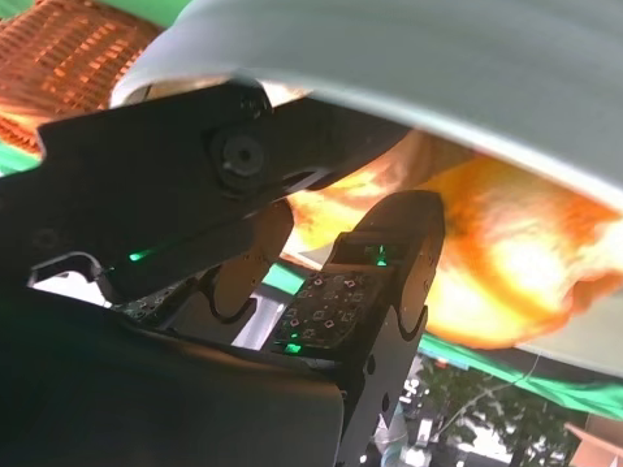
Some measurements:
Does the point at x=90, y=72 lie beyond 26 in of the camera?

nope

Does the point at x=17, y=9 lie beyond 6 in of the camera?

yep

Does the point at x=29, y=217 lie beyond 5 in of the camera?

nope

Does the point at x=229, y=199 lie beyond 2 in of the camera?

yep

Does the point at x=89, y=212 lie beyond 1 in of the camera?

yep

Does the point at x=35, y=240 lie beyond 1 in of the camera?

yep

